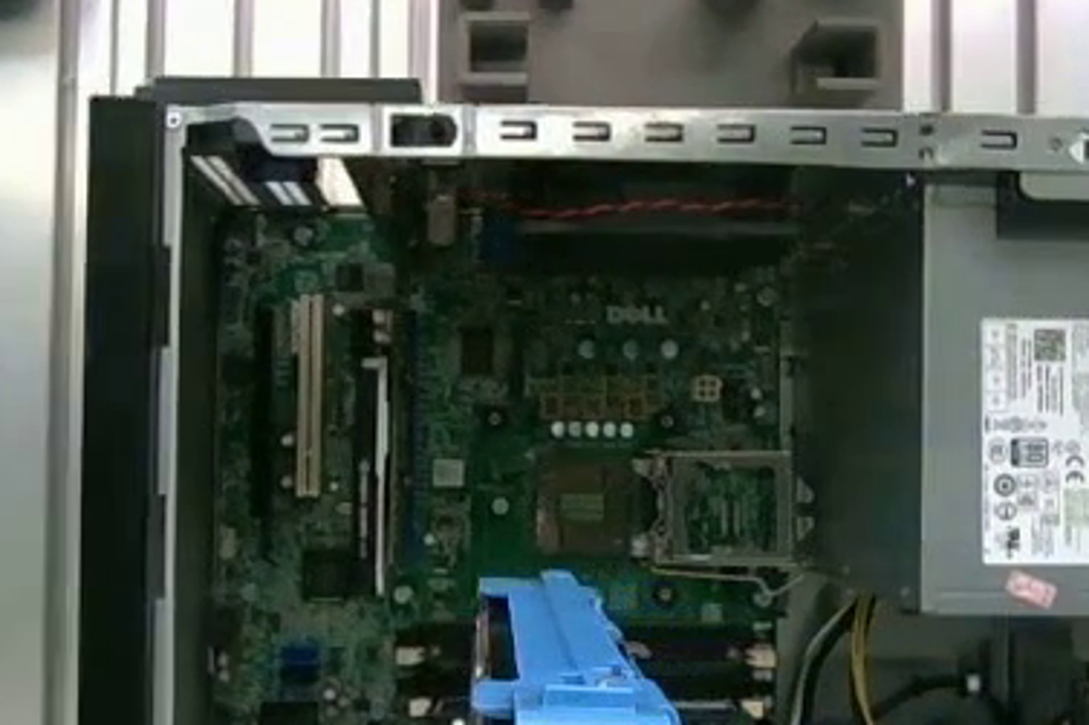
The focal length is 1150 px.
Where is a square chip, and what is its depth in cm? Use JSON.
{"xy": [590, 515], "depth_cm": 49.6}
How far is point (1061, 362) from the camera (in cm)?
36.1
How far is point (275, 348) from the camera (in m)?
0.49
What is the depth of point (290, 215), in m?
0.50
